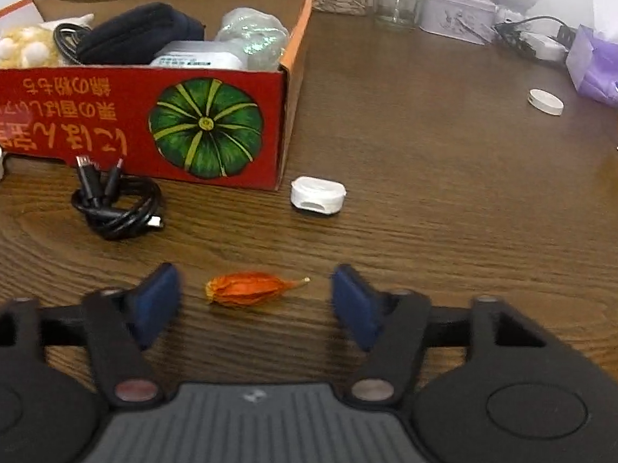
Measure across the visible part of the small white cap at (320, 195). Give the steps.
Real size ≈ 2.7 cm
Edges: (291, 190), (343, 200)
Size in the image = √((343 - 291)² + (200 - 190)²) = 53 px
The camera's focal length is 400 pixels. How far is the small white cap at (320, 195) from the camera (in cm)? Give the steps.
Depth = focal length × real size / size in the image = 400 × 2.7 / 53 = 20.4 cm
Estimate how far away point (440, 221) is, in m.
0.20
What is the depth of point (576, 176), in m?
0.24
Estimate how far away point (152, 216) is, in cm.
18.7
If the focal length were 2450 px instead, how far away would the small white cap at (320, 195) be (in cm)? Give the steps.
Depth = focal length × real size / size in the image = 2450 × 2.7 / 53 = 124.8 cm
